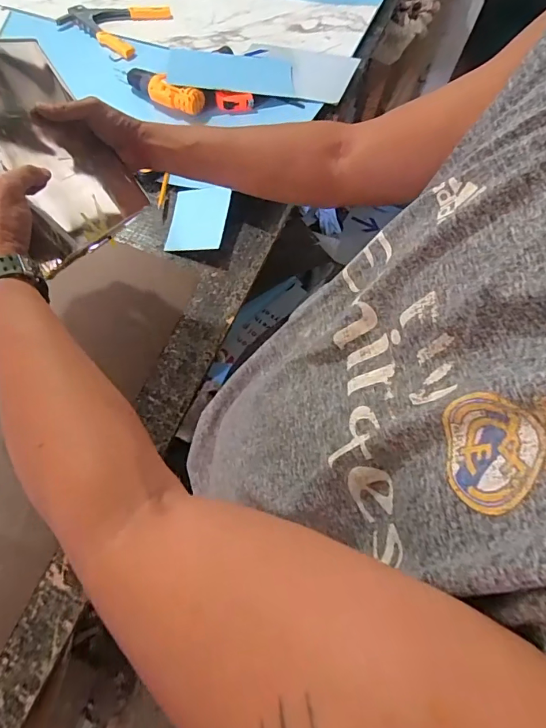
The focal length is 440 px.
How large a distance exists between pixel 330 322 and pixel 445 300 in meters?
0.124

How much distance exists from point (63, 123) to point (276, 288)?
3.786 feet

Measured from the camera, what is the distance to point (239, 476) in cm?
35.4

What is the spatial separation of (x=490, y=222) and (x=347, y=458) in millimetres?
140

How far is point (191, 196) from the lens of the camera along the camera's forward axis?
69.3 centimetres

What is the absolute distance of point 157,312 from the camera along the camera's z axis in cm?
63.4

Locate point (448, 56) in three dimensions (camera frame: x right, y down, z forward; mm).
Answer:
(657, -1182, 1549)

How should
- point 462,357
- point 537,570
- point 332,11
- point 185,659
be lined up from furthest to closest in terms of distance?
1. point 332,11
2. point 462,357
3. point 185,659
4. point 537,570

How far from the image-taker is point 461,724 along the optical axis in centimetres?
14.2

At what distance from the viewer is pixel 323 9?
37.91 inches

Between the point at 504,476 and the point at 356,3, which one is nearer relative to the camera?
the point at 504,476

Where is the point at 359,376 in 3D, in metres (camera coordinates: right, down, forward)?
(0.049, 0.000, 0.297)

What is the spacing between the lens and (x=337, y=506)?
28.5 cm

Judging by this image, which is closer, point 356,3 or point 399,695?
point 399,695

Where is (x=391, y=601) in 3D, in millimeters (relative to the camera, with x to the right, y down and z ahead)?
(34, 70, 174)

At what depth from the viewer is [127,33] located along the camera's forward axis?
87.5 centimetres

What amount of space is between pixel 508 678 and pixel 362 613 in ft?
0.126

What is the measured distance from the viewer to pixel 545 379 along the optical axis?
16.3 cm

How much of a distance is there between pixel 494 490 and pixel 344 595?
61 millimetres

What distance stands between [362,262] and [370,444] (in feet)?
0.436

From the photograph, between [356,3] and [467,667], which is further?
[356,3]

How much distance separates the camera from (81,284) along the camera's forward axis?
1.957 ft

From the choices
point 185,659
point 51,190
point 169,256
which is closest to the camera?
point 185,659
